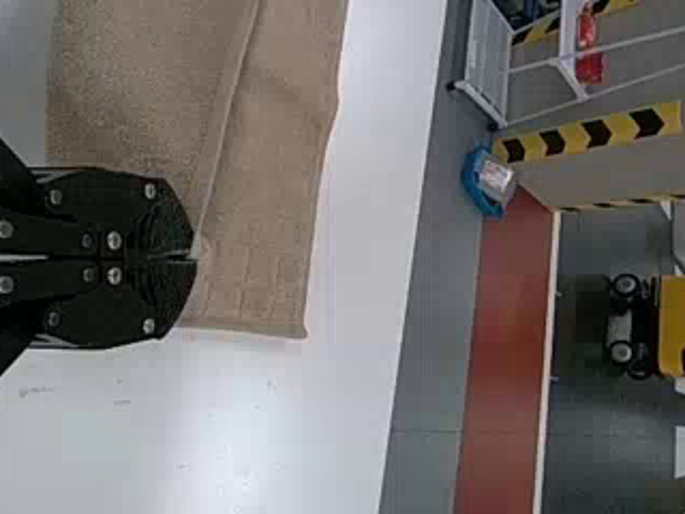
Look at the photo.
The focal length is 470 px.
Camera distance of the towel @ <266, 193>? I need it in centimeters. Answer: ~37.1 centimeters
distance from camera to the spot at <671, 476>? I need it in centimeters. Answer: ~480.8 centimeters
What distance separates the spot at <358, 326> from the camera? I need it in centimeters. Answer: ~44.3 centimeters
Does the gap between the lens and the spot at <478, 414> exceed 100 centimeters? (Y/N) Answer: Y
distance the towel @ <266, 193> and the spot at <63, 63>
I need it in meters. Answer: ~0.156 meters
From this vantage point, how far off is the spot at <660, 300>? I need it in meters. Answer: ~3.396 meters
